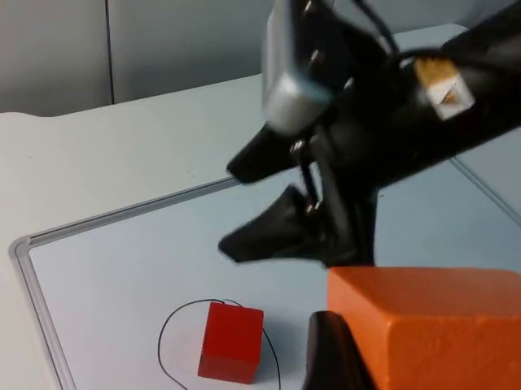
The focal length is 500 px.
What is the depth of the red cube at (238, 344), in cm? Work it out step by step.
Physical size ≈ 4.9 cm
Endpoints: (203, 338), (260, 348)
Size in pixels = √((260 − 203)² + (348 − 338)²) = 58 px
Distance from the camera = focal length × physical size / size in pixels = 500 × 4.9 / 58 = 42.2 cm
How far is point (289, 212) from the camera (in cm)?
27.4
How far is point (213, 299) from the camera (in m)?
0.51
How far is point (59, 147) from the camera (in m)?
0.63
